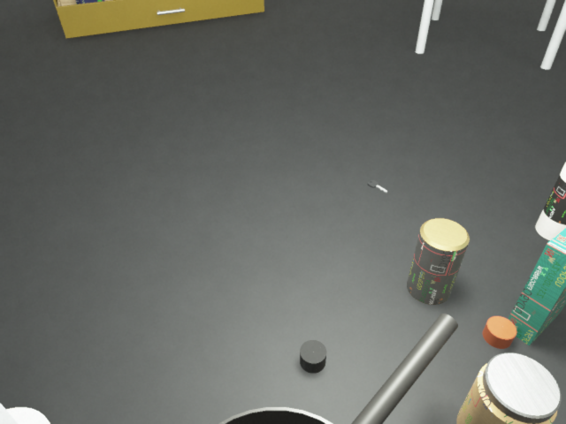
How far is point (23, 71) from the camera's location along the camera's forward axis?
1379 mm

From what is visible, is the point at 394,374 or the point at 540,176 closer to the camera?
the point at 394,374

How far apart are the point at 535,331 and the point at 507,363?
167 mm

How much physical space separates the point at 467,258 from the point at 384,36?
1.106m

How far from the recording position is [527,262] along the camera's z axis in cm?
73.0

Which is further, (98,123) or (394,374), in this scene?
(98,123)

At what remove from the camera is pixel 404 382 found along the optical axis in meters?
0.437

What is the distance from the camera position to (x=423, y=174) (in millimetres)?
928

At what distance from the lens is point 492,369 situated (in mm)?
456

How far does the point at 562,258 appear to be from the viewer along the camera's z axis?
20.37 inches

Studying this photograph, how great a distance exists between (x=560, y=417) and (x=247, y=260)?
47.9 centimetres

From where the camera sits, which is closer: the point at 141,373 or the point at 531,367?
the point at 531,367

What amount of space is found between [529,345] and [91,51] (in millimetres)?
1530

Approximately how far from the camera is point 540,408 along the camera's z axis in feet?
1.392

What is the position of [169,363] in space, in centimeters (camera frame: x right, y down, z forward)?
(-15.4, 20.6, 59.7)

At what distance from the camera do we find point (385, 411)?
0.423 meters

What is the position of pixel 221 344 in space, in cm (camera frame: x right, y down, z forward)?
(-8.6, 18.7, 61.8)
